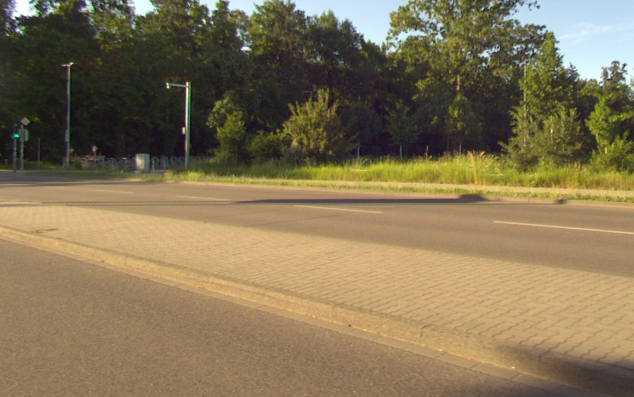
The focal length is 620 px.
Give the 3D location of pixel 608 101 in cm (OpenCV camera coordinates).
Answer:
(2141, -681, 4227)

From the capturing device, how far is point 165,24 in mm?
75092

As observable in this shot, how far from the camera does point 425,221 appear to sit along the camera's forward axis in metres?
12.9

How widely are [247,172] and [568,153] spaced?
74.7 feet

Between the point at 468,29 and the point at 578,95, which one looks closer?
the point at 578,95

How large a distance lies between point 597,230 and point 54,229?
1002 centimetres

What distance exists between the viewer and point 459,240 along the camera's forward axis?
986cm

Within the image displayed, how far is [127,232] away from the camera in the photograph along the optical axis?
38.2 ft

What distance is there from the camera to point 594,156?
2523cm

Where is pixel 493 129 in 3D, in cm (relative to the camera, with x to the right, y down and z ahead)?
(2218, -828, 7472)

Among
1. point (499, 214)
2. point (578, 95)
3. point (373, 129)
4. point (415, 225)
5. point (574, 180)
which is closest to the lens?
point (415, 225)

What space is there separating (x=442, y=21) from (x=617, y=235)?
212 ft

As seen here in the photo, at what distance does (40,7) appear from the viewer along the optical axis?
68277 mm

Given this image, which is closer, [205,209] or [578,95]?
[205,209]

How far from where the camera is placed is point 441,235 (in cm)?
1054

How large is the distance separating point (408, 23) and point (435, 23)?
11.9 feet

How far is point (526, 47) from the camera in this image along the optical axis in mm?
66643

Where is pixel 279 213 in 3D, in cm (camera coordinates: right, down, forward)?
(-88, 35, 1571)

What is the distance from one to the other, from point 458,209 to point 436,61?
64674mm

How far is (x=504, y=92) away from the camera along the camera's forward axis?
71.5m

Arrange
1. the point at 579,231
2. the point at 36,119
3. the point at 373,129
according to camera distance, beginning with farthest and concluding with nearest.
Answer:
the point at 36,119 > the point at 373,129 > the point at 579,231

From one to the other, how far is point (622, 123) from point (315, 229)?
37245 mm

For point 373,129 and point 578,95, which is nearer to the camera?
point 578,95
